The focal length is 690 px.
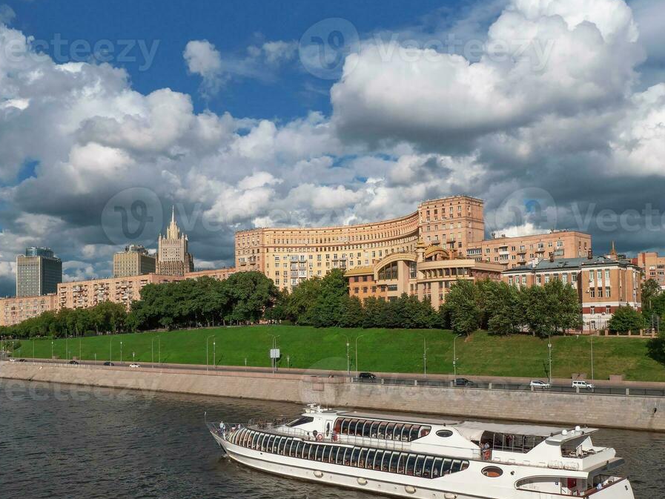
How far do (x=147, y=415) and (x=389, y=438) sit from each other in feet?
124

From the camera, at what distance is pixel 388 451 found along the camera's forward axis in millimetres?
47326

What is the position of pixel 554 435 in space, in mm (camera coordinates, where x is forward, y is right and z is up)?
(42763, 13608, -11458)

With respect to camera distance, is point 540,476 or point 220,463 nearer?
point 540,476

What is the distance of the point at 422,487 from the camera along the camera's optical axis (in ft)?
147

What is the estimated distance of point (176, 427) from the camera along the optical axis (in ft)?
227

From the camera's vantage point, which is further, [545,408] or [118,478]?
[545,408]

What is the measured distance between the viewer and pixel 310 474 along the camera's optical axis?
5019cm

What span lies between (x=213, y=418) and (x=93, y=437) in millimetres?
13722

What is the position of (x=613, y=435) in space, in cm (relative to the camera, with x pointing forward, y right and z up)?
(6150, 2477, -1645)

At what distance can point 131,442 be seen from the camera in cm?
6121

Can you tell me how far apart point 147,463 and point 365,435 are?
56.4 ft

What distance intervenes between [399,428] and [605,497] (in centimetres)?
1467

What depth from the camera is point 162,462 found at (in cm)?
5398

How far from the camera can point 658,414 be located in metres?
63.0

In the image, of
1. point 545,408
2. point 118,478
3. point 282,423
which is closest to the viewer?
point 118,478

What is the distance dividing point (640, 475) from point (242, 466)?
28734 mm

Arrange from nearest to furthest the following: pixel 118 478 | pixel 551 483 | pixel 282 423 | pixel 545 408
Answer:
pixel 551 483 < pixel 118 478 < pixel 282 423 < pixel 545 408

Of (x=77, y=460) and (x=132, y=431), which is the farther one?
(x=132, y=431)

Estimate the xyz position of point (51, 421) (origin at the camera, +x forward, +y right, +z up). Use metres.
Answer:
(74.15, -30.39, -18.63)

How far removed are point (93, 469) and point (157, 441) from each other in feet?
35.5

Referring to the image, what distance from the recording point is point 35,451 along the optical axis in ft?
191

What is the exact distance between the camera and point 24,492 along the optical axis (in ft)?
149
